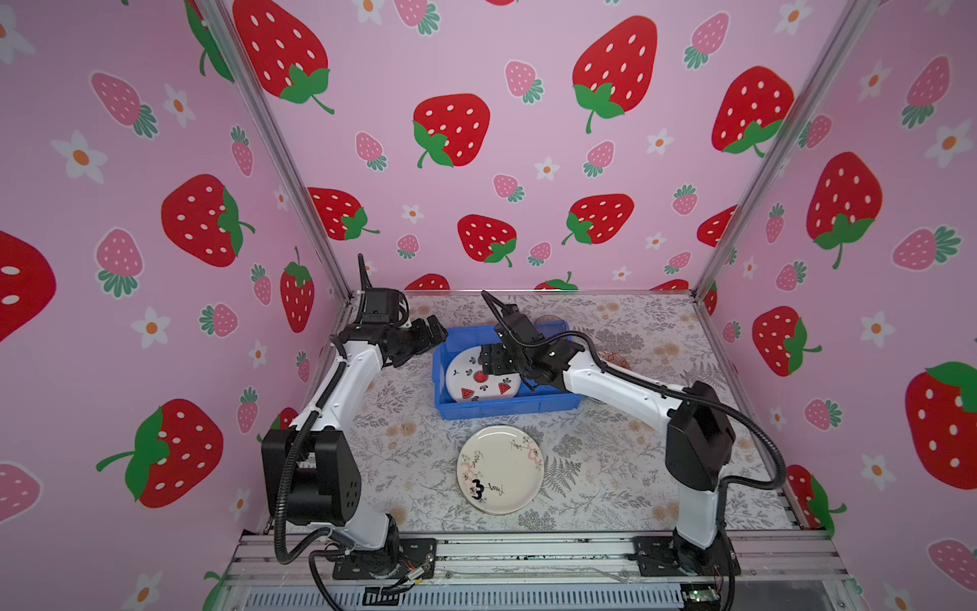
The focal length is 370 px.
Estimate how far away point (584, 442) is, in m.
0.915
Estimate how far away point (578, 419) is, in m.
0.959
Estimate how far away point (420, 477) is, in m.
0.867
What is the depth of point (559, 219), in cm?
107.1
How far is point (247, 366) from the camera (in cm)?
81.3
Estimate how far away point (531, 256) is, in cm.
117.6
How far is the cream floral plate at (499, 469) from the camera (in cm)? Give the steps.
Edges: (468, 438), (530, 500)
Real size ~ 19.8 cm
Size in pixels = sqrt((530 - 468)**2 + (500 - 438)**2) = 88 px
Distance = focal length * real size / size in pixels = 370 * 19.8 / 88 = 83.2 cm
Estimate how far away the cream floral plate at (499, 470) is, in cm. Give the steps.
Edges: (468, 501), (530, 438)
Real size ~ 19.8 cm
Size in pixels = sqrt((530 - 468)**2 + (501 - 438)**2) = 88 px
Distance = focal length * real size / size in pixels = 370 * 19.8 / 88 = 83.2 cm
